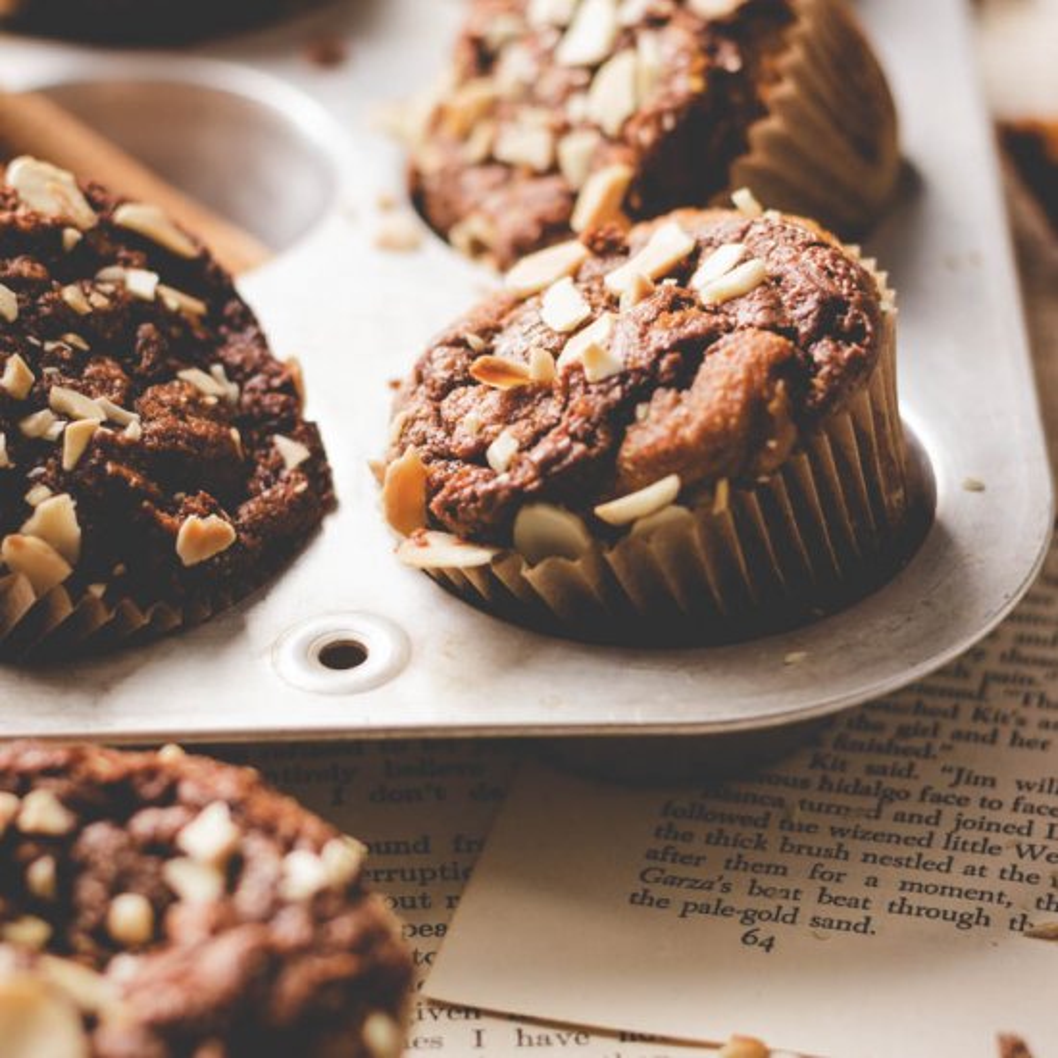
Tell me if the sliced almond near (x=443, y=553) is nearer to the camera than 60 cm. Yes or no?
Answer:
yes
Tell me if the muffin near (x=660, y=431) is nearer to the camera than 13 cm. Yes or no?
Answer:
no
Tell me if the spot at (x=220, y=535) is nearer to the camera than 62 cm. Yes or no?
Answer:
yes
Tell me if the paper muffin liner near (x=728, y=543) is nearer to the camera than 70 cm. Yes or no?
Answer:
yes
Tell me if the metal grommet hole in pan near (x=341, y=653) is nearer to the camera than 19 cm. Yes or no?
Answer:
no
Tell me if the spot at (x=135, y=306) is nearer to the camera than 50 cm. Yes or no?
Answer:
yes
